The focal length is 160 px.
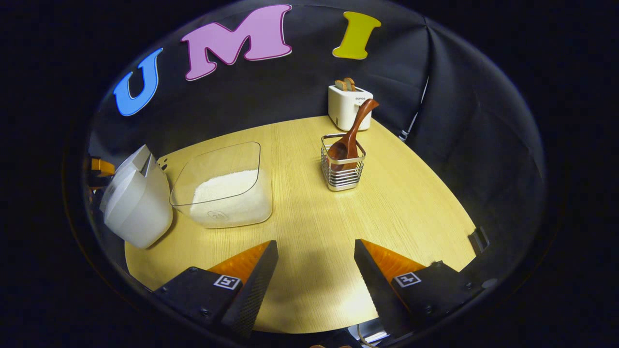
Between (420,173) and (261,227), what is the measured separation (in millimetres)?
440

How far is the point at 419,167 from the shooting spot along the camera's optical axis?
382mm

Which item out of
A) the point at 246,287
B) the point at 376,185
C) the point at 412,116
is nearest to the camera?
the point at 246,287

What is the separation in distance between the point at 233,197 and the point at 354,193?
0.823 feet

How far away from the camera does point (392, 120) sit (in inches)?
25.33

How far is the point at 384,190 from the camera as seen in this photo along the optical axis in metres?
0.34

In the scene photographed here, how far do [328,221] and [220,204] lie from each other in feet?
0.67

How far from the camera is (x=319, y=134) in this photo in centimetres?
54.1

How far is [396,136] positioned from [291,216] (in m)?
0.73

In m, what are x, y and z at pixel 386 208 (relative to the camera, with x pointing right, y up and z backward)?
(0.165, -0.074, -0.302)

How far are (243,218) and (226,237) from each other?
0.251 feet

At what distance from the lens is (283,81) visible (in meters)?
0.46

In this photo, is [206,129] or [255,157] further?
[206,129]

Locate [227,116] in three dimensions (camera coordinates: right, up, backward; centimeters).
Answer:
(-33.1, 27.8, -51.1)

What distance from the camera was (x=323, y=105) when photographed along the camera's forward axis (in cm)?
60.3

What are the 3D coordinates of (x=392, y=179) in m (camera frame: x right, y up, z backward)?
(0.210, -0.004, -0.360)

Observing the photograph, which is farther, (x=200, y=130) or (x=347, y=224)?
(x=200, y=130)

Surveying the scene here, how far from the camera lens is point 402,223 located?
0.27m

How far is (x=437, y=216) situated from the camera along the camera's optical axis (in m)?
0.26

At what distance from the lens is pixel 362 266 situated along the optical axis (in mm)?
109

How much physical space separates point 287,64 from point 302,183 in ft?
1.53

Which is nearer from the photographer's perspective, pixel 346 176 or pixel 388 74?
pixel 346 176

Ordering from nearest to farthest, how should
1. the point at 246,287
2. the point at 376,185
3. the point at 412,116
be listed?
the point at 246,287 < the point at 376,185 < the point at 412,116
